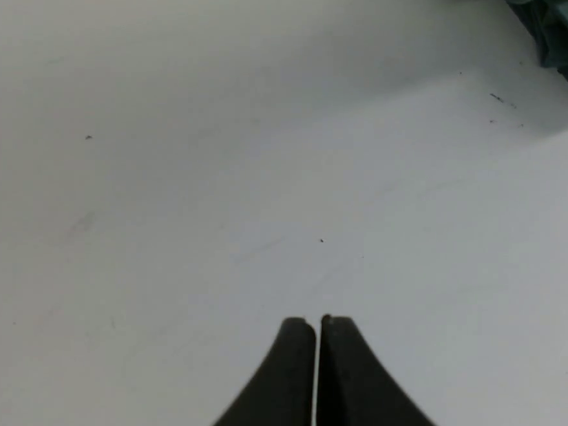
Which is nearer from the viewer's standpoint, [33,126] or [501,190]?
[501,190]

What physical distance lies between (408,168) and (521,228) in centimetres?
6.3

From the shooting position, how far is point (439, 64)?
31.0 cm

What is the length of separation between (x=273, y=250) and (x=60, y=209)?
12.2 centimetres

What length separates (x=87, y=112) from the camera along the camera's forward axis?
1.113ft

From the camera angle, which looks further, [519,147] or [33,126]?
[33,126]

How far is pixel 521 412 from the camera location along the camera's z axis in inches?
10.55

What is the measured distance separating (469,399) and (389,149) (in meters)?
0.130

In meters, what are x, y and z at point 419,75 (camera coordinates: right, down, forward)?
(0.072, -0.073, 0.311)

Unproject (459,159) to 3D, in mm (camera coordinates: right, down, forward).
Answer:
(90, -28, 298)

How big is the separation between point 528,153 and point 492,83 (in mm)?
42

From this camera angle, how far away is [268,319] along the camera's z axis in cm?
29.7

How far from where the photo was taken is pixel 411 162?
302 mm

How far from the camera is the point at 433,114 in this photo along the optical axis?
1.001 ft

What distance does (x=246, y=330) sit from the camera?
0.298 meters

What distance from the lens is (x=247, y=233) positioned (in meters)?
0.309

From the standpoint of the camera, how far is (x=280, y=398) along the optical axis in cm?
8.3

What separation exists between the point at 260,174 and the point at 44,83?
0.467 ft

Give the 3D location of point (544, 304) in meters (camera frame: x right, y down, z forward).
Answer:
(0.125, 0.044, 0.276)

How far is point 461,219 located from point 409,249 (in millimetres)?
30
